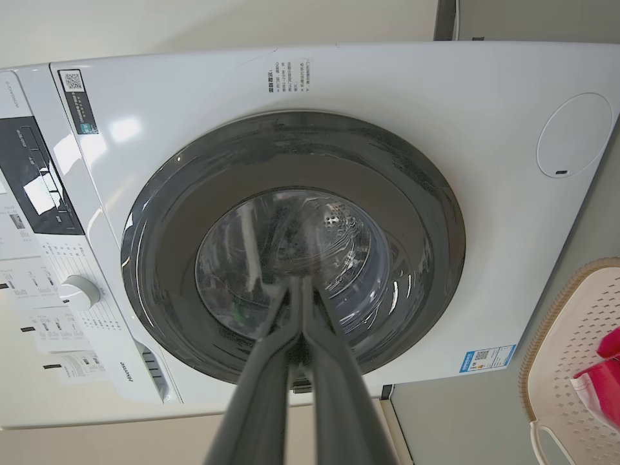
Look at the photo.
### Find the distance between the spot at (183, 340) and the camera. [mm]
approximately 503mm

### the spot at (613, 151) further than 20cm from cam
yes

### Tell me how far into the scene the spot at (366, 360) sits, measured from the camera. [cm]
approximately 57.0cm

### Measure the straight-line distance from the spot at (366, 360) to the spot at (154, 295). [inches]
approximately 15.0in

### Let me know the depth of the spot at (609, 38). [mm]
approximately 472mm

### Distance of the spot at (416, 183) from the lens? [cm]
approximately 42.2cm

